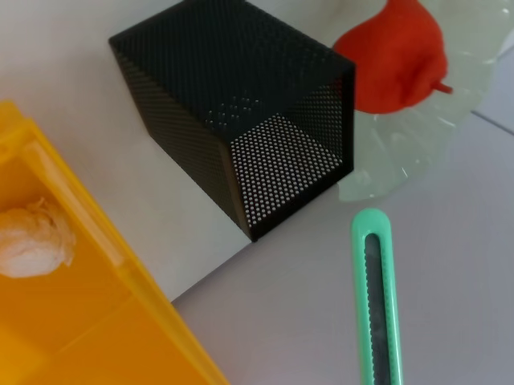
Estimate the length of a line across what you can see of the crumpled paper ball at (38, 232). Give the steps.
Actual span ≈ 4.5 cm
Edges: (38, 197), (38, 275)
Span in pixels = 275 − 197 = 78 px
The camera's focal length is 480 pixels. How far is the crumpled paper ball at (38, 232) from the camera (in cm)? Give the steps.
Depth = focal length × actual span / span in pixels = 480 × 4.5 / 78 = 27.7 cm
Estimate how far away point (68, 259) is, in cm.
26.9
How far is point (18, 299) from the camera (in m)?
0.312
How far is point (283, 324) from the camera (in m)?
0.406
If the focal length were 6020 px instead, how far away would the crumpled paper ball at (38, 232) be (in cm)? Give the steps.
Depth = focal length × actual span / span in pixels = 6020 × 4.5 / 78 = 347.3 cm
